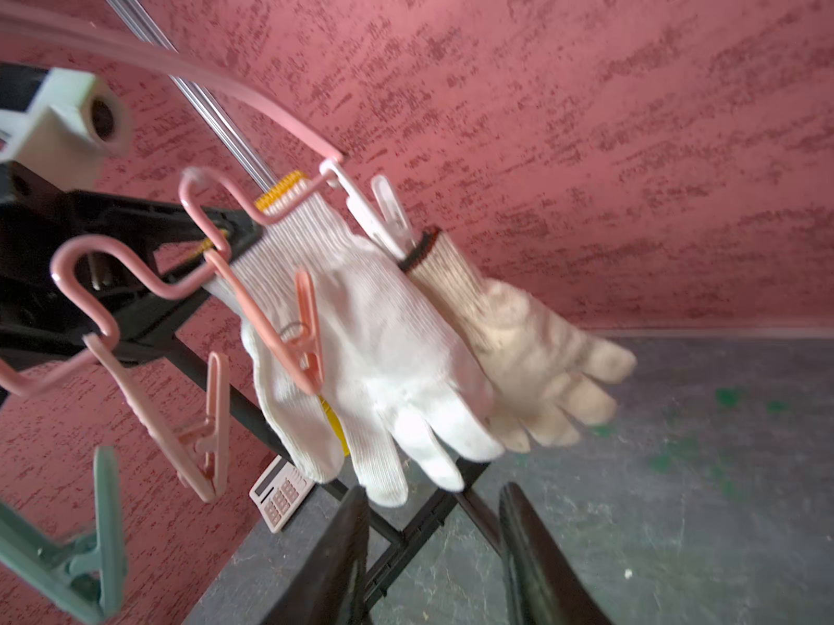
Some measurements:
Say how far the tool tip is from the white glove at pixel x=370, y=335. 11.1 cm
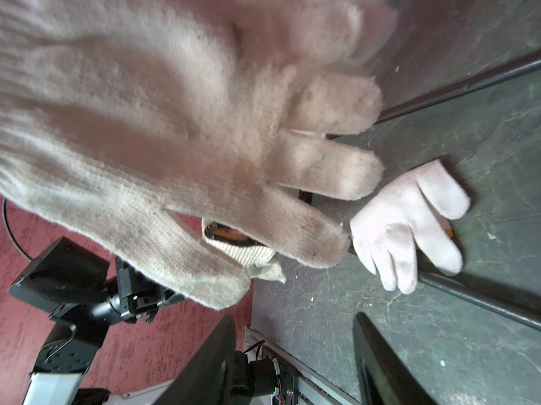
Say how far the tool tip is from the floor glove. 20.9 cm
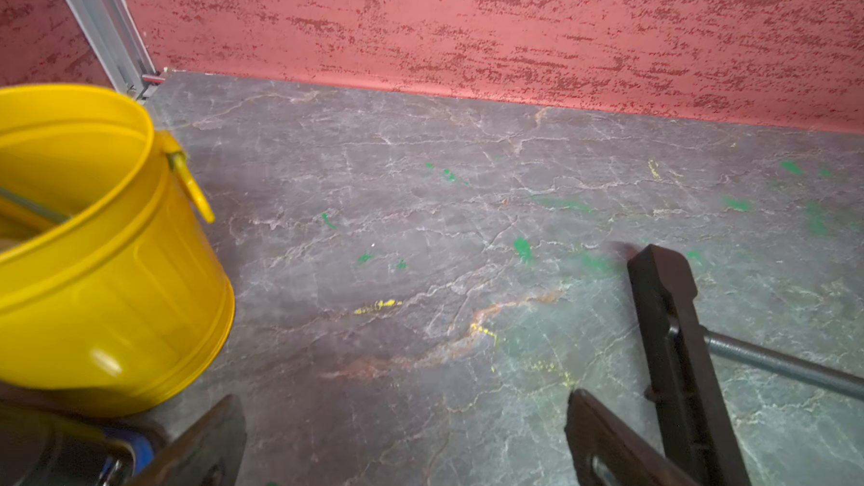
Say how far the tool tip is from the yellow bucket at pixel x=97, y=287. 11.2 cm
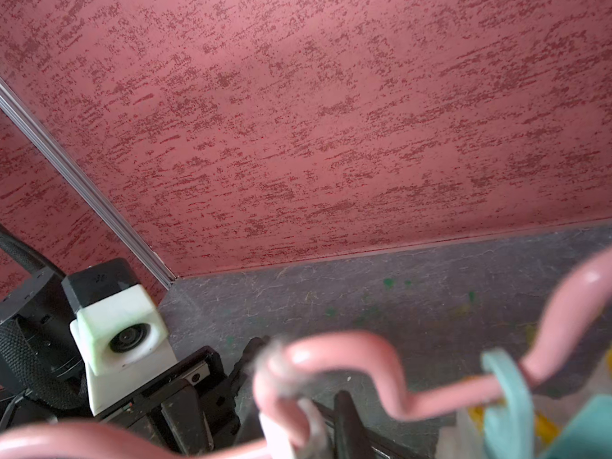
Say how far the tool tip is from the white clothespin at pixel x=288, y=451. 2.7 cm
